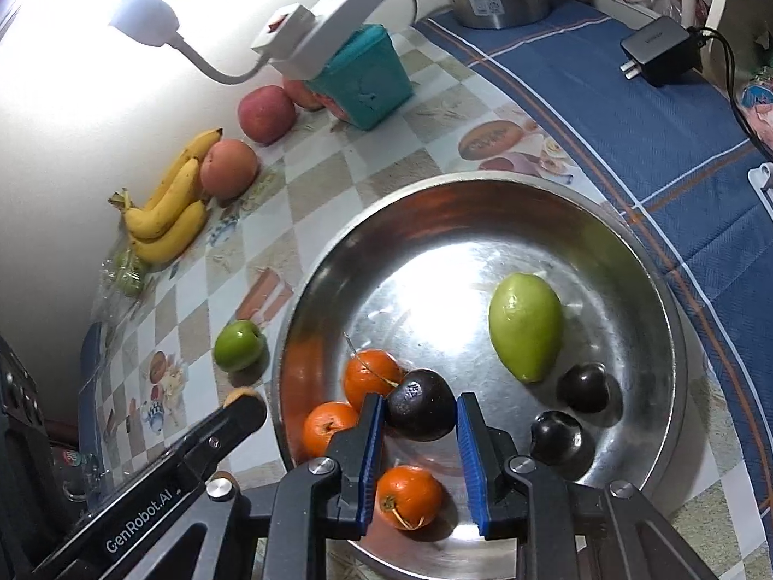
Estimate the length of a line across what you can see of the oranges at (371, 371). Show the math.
Physical size ≈ 3.5 cm
Edges: (344, 395), (391, 355)
Size in pixels = √((391 − 344)² + (395 − 355)²) = 62 px
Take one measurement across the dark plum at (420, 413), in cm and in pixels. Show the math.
Physical size ≈ 2.8 cm
Edges: (420, 368), (420, 441)
Size in pixels = 441 − 368 = 73 px
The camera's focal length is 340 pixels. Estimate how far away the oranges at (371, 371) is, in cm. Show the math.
Depth = focal length × physical size / size in pixels = 340 × 3.5 / 62 = 19.2 cm
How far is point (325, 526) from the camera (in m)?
0.062
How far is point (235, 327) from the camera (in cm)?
23.2
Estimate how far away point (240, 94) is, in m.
0.333
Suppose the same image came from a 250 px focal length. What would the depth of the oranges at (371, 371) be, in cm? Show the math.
Depth = focal length × physical size / size in pixels = 250 × 3.5 / 62 = 14.1 cm
